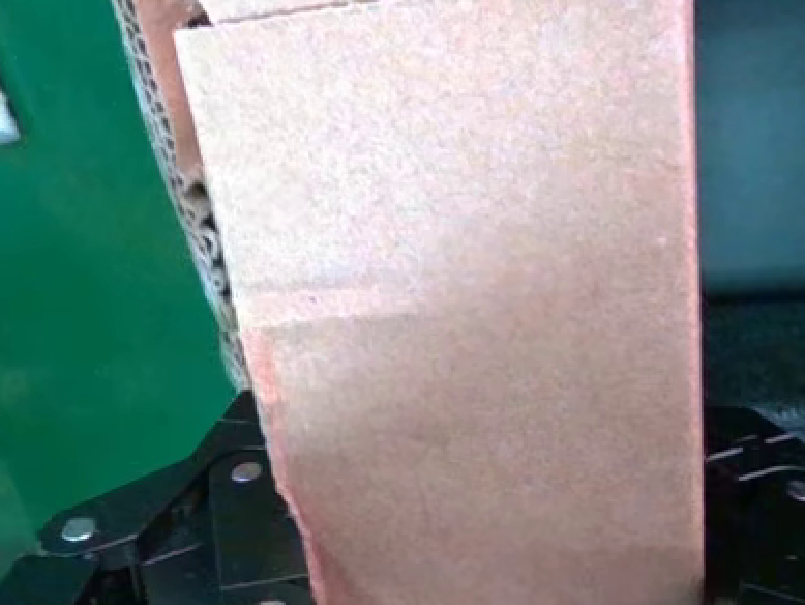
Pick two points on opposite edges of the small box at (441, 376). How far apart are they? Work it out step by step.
Real size ≈ 5.6 cm
Edge pixels: (258, 411), (699, 327)
Size in pixels = √((699 - 258)² + (411 - 327)²) = 449 px
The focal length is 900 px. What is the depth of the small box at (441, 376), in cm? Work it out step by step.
Distance = focal length · real size / size in pixels = 900 · 5.6 / 449 = 11.2 cm
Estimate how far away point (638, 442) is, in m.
0.11
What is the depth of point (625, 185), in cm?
9.9
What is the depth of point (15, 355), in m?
1.46
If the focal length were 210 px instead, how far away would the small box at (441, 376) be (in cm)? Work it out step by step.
Distance = focal length · real size / size in pixels = 210 · 5.6 / 449 = 2.6 cm
